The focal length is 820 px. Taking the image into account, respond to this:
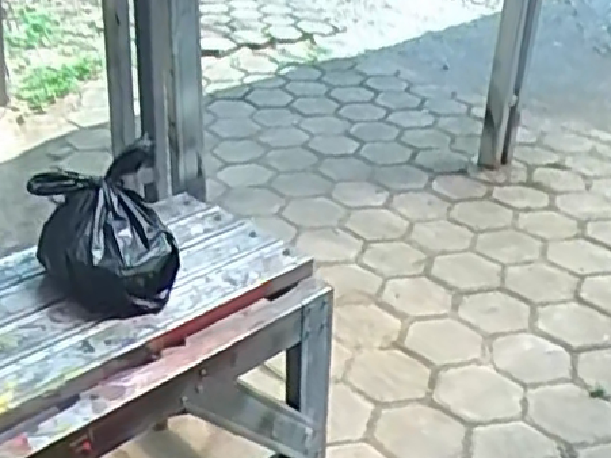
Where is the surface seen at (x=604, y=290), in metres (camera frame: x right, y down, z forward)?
(0.818, 0.168, 2.240)

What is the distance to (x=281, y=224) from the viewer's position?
8.501ft

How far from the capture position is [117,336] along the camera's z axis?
1.132m

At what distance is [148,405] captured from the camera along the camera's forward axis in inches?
43.63

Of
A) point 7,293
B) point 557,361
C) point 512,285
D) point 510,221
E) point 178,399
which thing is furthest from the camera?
point 510,221

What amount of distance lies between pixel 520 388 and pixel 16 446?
123.2 centimetres

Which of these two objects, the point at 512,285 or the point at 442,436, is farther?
the point at 512,285

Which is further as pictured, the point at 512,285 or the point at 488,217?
the point at 488,217

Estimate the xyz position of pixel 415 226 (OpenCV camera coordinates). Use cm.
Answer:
(33.7, -0.6, 250.9)

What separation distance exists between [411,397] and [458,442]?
13.9cm

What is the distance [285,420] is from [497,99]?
1.770 m

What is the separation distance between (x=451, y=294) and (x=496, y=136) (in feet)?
2.887

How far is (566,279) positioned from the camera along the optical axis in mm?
2236

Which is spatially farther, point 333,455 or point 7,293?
point 333,455

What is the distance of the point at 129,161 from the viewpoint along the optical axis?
4.098ft

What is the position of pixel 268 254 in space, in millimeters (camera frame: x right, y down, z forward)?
(-60, 41, 1334)

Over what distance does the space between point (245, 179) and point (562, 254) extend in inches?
43.74

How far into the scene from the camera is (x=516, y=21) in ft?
8.894

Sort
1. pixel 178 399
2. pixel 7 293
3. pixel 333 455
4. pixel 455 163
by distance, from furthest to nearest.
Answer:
pixel 455 163 → pixel 333 455 → pixel 7 293 → pixel 178 399

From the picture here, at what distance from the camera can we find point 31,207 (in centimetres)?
259.4

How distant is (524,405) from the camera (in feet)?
5.992

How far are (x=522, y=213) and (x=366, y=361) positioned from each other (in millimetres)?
921

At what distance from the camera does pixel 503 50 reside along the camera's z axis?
274.8 centimetres
